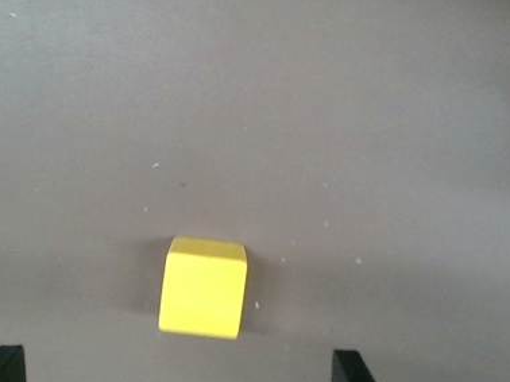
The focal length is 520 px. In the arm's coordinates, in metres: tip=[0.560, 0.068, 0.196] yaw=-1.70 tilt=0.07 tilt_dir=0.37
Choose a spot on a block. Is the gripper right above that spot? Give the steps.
Block: pixel (204, 286)
Where the gripper would land: (206, 257)
Offset right in the image: about -0.001 m
Offset up in the image: about -0.018 m
Image right, in the arm's axes = (cos(yaw), sin(yaw)) = (cos(-1.70), sin(-1.70)) = (-0.129, -0.992)
Image up, in the arm's axes = (-sin(yaw), cos(yaw)) = (0.992, -0.129)
Move = offset right * image right + offset up * image up = -0.001 * (-0.129, -0.992) + (-0.018) * (0.992, -0.129) = (-0.018, 0.003) m
Target = tip + move = (0.560, 0.068) + (-0.018, 0.003) = (0.542, 0.071) m
Distance to move = sqrt((-0.018)^2 + 0.003^2) = 0.018 m
Lined up (within 0.02 m)? 0.018 < 0.02, so yes
